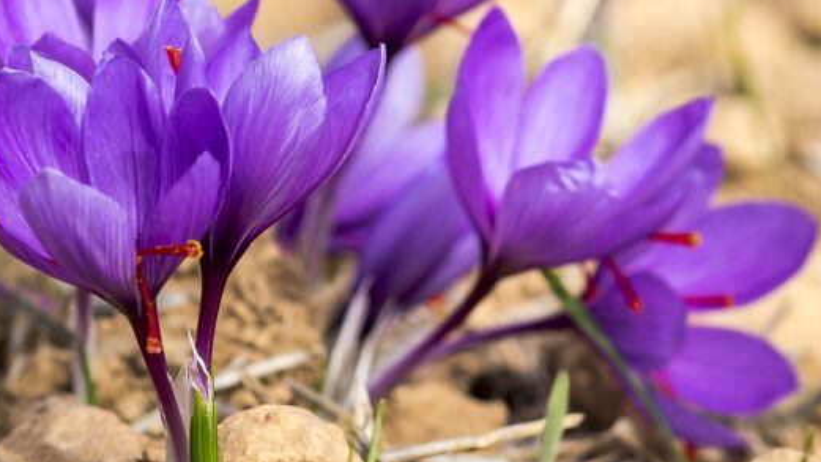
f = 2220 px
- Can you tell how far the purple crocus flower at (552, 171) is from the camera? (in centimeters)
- Looks like 31.0 centimetres.
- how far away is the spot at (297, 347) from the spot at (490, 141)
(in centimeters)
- Straight line: 5.8 centimetres.
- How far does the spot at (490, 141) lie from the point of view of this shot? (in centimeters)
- Somewhere near 32.4 centimetres.
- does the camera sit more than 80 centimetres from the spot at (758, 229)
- No.
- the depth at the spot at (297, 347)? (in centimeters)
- It's 35.9 centimetres away.
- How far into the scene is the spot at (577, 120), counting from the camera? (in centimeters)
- Somewhere near 32.9 centimetres.
